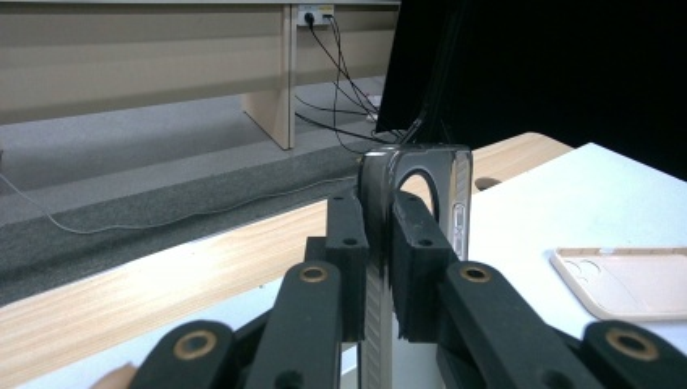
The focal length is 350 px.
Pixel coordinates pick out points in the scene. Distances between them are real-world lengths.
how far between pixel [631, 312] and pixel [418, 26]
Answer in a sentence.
It comes to 49.2 in.
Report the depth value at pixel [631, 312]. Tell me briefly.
12.1 in, roughly.
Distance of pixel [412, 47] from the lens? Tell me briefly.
53.9 in or so.
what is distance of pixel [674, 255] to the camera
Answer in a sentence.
The depth is 14.7 in.
